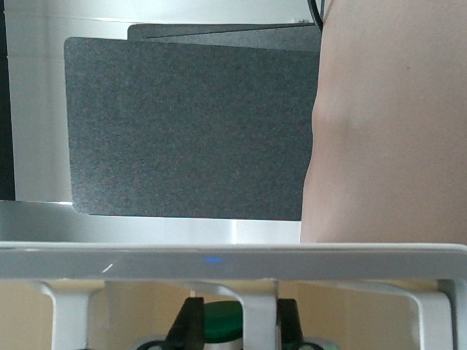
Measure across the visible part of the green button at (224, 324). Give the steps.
Physical span ~ 1.8 cm
Edges: (224, 301), (224, 341)
Apparent span = 341 - 301 = 40 px
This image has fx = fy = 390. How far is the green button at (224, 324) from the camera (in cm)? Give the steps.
Distance = focal length * physical span / apparent span = 390 * 1.8 / 40 = 17.6 cm
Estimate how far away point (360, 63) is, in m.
0.338
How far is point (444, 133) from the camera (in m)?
0.192
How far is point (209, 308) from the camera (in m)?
0.183
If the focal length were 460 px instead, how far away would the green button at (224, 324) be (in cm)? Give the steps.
Distance = focal length * physical span / apparent span = 460 * 1.8 / 40 = 20.7 cm
